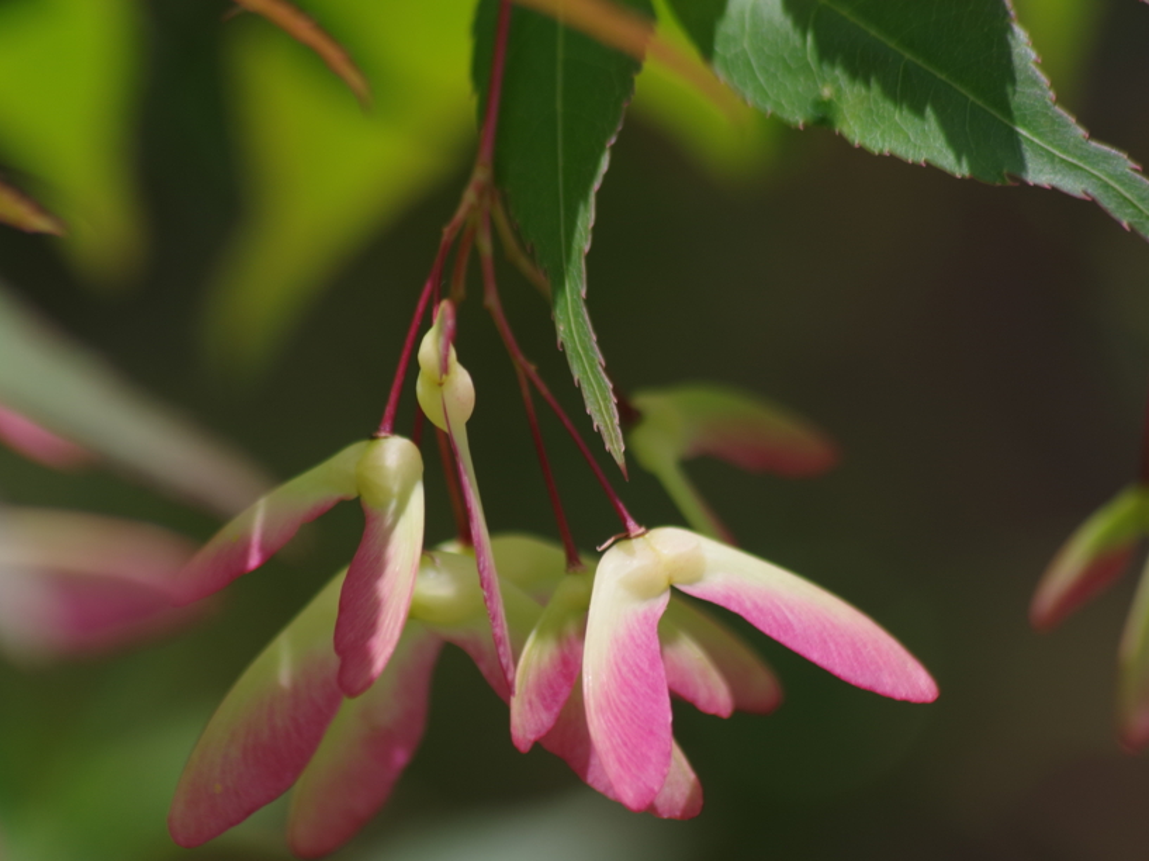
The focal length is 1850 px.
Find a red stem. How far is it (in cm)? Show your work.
Location: (537, 380)
Edges: (477, 222), (630, 536)
Size in pixels = √((630 - 477)² + (536 - 222)²) = 349 px
Real size ≈ 1.7 cm
Distance = focal length · real size / size in pixels = 1850 · 1.7 / 349 = 9.0 cm
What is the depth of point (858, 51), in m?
0.087
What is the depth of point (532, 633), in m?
0.085
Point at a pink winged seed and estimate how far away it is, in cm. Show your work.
Location: (798, 614)
Edges: (650, 533), (935, 695)
Size in pixels = √((935 - 650)² + (695 - 533)²) = 328 px
Real size ≈ 1.5 cm
Distance = focal length · real size / size in pixels = 1850 · 1.5 / 328 = 8.5 cm
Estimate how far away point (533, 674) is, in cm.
8.3
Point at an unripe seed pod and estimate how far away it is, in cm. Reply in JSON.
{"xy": [443, 384], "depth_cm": 8.5}
